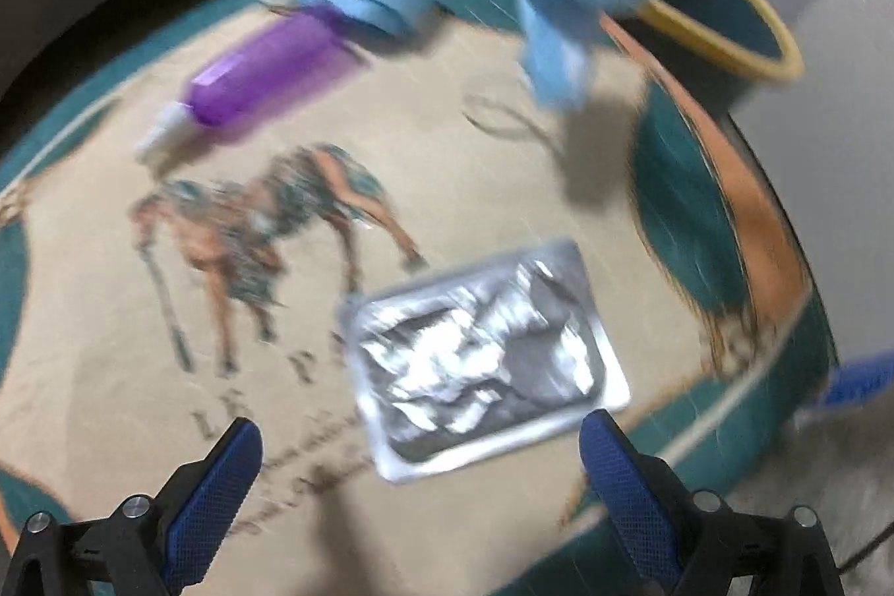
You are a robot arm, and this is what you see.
[INFO] grip width for the foil blister pack seen at column 482, row 353 (cm): 9.9
[INFO] the mask seen at column 561, row 4 depth from viewpoint (cm): 10.3
[INFO] real distance the mask seen at column 561, row 4 to the foil blister pack seen at column 482, row 353 (cm): 13.0
